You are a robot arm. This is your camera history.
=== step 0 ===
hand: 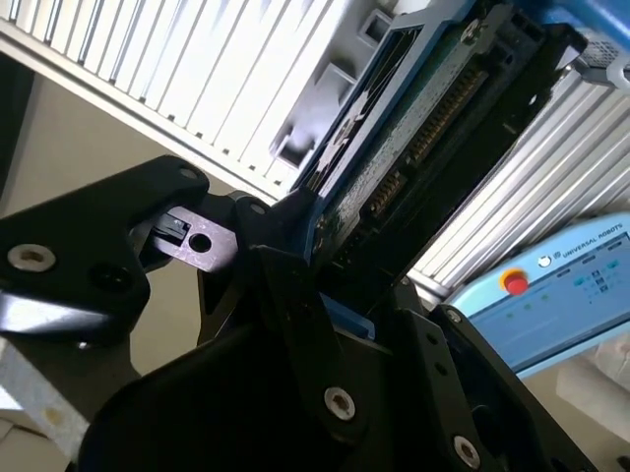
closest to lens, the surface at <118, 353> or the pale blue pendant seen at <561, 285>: the surface at <118, 353>
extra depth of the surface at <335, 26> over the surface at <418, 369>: 35.9 cm
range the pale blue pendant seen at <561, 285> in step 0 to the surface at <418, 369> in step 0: 59.0 cm
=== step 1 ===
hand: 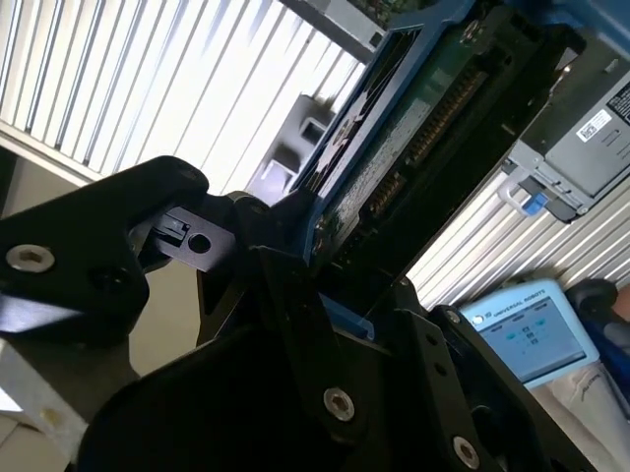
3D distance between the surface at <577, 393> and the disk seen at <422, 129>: 104.0 cm
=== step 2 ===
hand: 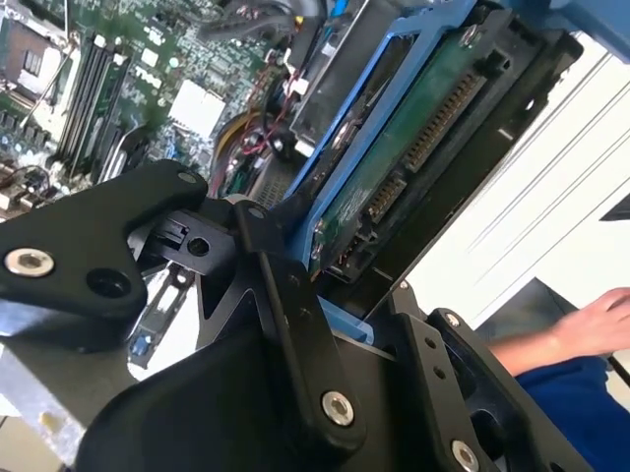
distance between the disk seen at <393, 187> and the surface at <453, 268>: 43.7 cm
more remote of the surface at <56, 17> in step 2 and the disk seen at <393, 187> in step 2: the surface at <56, 17> in step 2
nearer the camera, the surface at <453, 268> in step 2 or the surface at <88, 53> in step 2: the surface at <88, 53> in step 2
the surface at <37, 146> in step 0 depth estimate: 143.7 cm
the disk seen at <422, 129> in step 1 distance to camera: 10.8 cm
